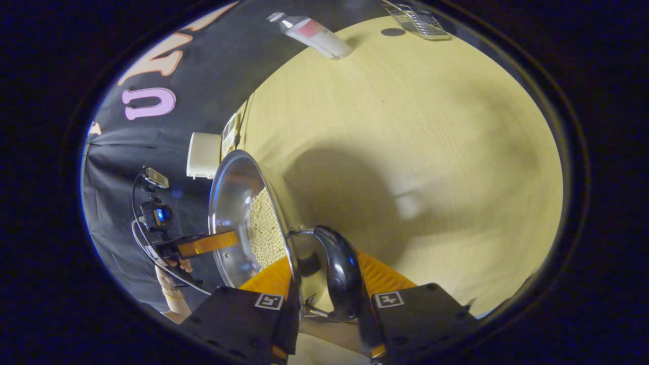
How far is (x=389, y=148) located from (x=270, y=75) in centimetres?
52.1

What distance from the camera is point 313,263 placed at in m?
0.112

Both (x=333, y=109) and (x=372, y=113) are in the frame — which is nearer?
(x=372, y=113)

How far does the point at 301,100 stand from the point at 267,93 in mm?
210

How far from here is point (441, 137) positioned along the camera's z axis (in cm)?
15.1

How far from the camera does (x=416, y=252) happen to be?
0.168 metres

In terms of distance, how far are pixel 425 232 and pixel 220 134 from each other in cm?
93.9

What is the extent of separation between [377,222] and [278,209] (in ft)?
0.469

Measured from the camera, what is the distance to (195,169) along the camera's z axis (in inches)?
22.23

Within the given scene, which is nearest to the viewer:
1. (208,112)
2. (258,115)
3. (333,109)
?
(333,109)

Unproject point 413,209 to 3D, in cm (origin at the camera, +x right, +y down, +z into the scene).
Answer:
(10.7, 3.2, 17.5)

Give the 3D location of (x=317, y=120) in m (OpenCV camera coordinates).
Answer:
(-0.013, -0.134, 0.274)

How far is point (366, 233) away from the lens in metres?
0.214

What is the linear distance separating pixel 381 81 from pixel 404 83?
3.9 cm

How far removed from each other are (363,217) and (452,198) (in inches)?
4.82

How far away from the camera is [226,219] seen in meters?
0.271

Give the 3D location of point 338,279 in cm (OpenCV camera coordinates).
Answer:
(0.8, 6.2, 8.1)

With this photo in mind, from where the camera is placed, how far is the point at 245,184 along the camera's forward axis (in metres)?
0.240

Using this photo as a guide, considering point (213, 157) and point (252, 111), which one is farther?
point (213, 157)

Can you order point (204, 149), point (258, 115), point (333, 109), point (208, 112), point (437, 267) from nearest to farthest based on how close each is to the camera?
1. point (437, 267)
2. point (333, 109)
3. point (258, 115)
4. point (208, 112)
5. point (204, 149)

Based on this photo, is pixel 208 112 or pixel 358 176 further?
pixel 208 112

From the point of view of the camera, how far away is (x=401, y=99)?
0.586 feet

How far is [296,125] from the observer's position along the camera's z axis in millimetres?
310
